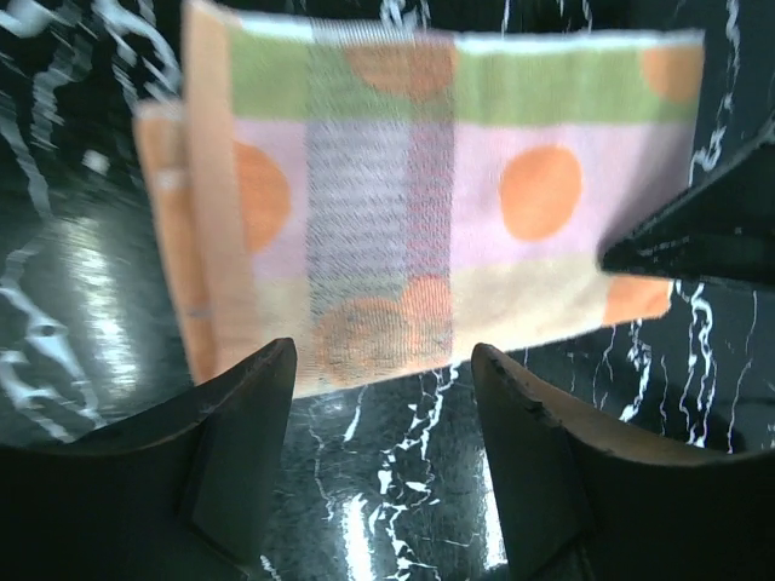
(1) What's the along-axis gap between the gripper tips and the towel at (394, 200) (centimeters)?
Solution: 7.7 centimeters
